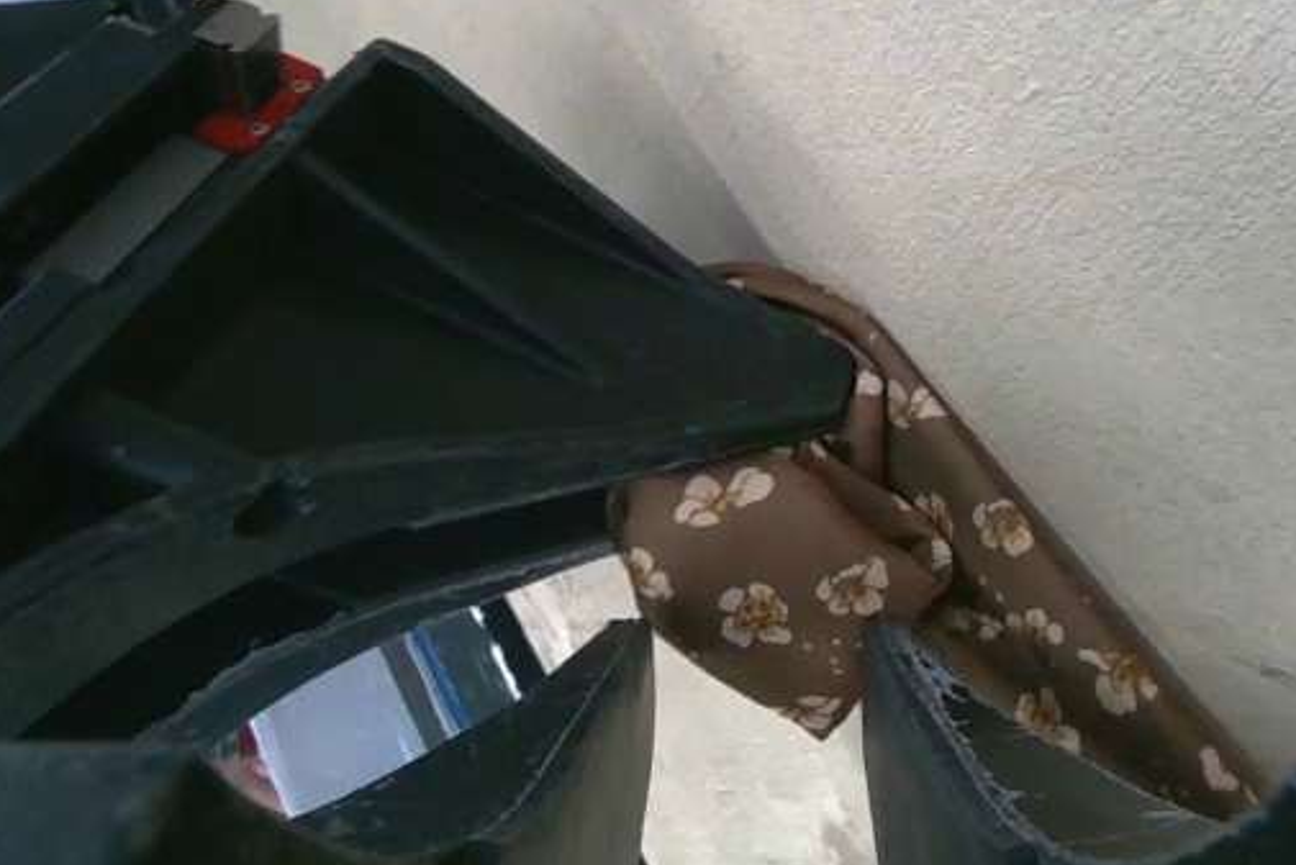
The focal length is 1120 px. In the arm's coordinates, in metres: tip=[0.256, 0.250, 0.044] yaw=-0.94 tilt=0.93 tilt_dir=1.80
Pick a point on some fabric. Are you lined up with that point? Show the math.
Fabric: pixel (848, 530)
Where the gripper would land, going straight down: (780, 611)
Gap right in the image ≈ 0.003 m
Gap up in the image ≈ 0.010 m
Image right, in the arm's axes = (cos(yaw), sin(yaw)) = (cos(-0.94), sin(-0.94)) = (0.590, -0.808)
Image up, in the arm's axes = (-sin(yaw), cos(yaw)) = (0.808, 0.590)
Move = gap right * image right + gap up * image up = 0.003 * (0.590, -0.808) + 0.010 * (0.808, 0.590) = (0.010, 0.003) m
Goal = tip + move = (0.256, 0.250) + (0.010, 0.003) = (0.266, 0.253) m
Length of the move = sqrt(0.010^2 + 0.003^2) = 0.010 m
Lined up (within 0.02 m)? 0.010 < 0.02, so yes
